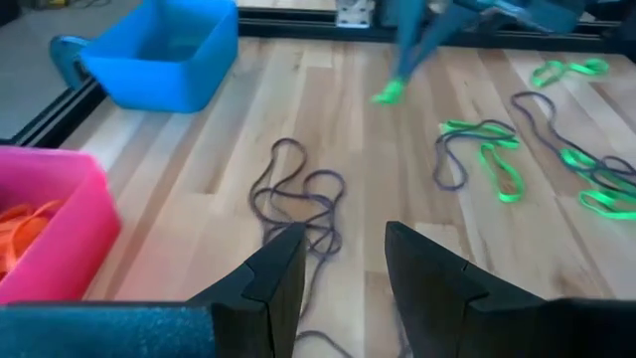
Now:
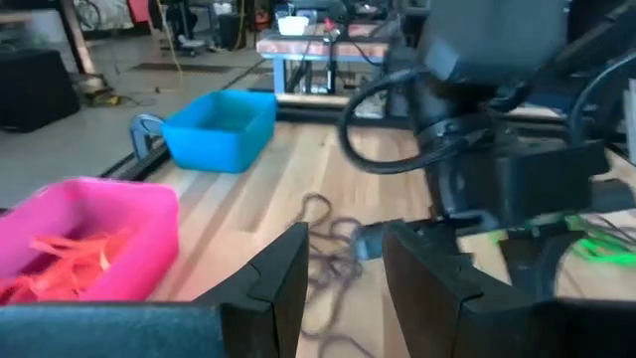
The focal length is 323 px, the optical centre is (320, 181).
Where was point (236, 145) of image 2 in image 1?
[186, 78]
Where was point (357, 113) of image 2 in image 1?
[339, 23]
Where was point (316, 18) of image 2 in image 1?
out of view
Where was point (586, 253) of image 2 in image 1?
[598, 206]
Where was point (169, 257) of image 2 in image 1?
[107, 237]
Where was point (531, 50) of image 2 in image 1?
moved
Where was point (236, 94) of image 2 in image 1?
[185, 1]
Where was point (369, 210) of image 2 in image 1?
[351, 156]
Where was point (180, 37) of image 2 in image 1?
out of view
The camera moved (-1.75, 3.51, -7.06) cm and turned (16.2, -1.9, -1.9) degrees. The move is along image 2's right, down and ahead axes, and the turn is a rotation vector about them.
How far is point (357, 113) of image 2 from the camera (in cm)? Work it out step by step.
Match in image 1: (339, 23)
Lens distortion: small
Without the rotation = (339, 23) rotated by (-16.2, 1.9, 1.9) degrees = (351, 125)
Parallax in y = 125 - 113 = 12 px
Pixels from centre = 125 - 181 = -56 px
Depth = (focal length · move down - pixels from centre · move ahead) / parallax = (323 · 3.51 - (-56) · (-7.06)) / 12 = (1133.73 - 395.36) / 12 = 738.37 / 12 = 61.5 cm
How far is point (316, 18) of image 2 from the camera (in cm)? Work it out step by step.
Match in image 1: out of view, so can't triangulate
Estimated depth ≈ 203.7 cm
